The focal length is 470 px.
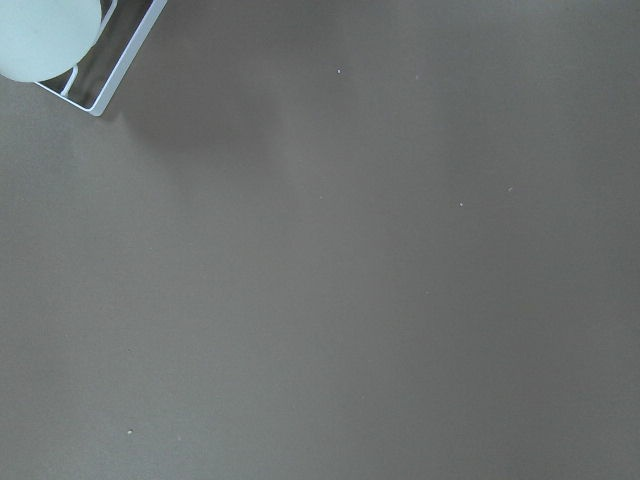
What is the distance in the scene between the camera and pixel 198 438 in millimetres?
357

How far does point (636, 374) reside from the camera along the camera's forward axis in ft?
1.166

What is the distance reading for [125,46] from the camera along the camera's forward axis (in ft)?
1.166

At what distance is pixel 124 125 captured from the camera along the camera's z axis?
0.360 metres

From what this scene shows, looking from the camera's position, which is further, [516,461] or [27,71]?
[516,461]

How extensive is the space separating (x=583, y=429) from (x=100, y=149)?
0.430 m

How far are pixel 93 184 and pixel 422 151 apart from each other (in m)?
0.255

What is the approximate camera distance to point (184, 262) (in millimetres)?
358

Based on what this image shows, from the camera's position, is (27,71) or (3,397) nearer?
(27,71)

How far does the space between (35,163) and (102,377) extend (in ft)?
0.570

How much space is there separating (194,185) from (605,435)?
0.370 meters

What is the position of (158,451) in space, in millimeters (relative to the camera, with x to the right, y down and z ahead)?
(-124, 160, 357)

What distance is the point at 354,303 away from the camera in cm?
35.7

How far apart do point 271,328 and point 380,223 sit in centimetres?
11.6

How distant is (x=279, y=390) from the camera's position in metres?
0.357

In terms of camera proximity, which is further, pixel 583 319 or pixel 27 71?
pixel 583 319

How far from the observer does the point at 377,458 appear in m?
0.356

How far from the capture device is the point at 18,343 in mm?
358

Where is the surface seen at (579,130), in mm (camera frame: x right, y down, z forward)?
(200, -87, 358)

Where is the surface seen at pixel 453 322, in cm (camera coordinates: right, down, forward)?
(10.2, 6.1, 35.7)

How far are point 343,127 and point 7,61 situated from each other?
0.217 meters
